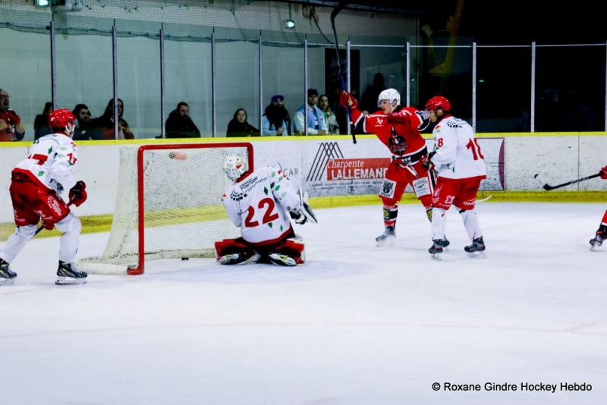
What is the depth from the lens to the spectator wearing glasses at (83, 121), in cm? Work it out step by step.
Edges: (83, 103), (84, 140)
Real span parallel to the image plane: about 36.5 cm
Span in pixels = sqrt((84 - 83)^2 + (140 - 103)^2) = 37 px
Focal length: about 1770 px
Distance from the camera = focal length * real span / span in pixels = 1770 * 36.5 / 37 = 1746.1 cm
